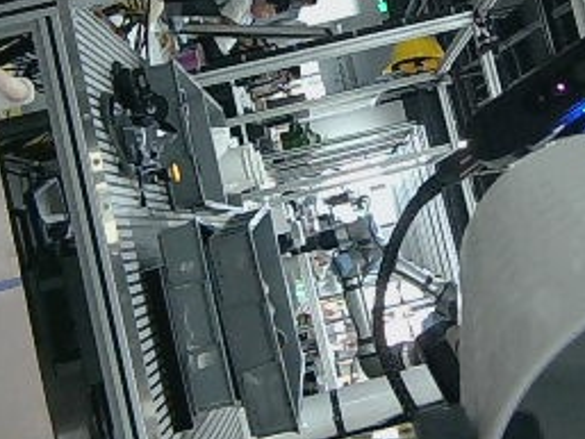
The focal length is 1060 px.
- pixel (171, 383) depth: 2003 mm.
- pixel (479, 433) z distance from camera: 150 mm.
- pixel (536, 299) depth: 152 mm.
